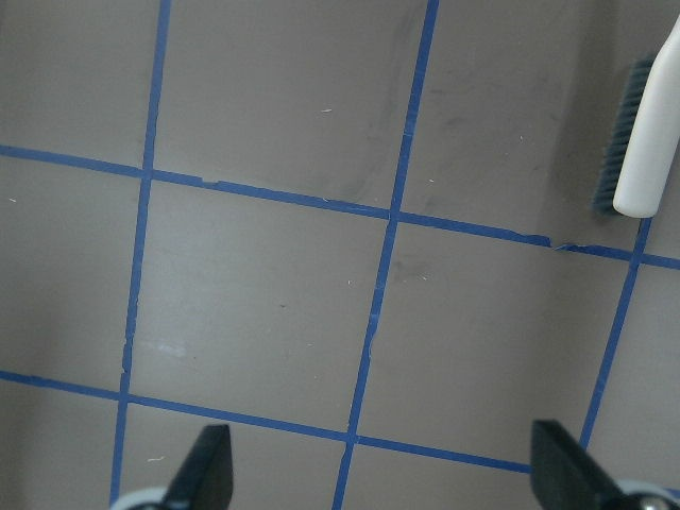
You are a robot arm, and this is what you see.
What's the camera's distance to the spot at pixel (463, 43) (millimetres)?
447 mm

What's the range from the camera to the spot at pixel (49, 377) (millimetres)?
524 mm

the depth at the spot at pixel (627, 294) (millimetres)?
479 mm

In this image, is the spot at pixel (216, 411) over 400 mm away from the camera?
Yep

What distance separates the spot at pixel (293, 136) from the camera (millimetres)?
468 mm

